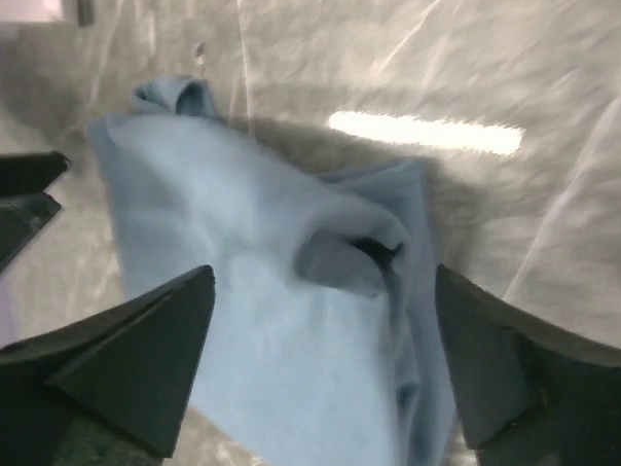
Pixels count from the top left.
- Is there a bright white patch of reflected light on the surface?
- Yes, a bright white strip of light is reflected on the surface.
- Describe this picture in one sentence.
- A rumpled, partly folded blue-grey cloth lies on a shiny grey surface with pale streaks, with dark gripper jaws at the lower corners and other dark parts at the left edge.
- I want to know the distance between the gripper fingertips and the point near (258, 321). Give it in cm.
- 11.4 cm
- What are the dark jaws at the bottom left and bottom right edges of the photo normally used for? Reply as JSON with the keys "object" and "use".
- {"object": "gripper jaws", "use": "grasping and holding objects"}
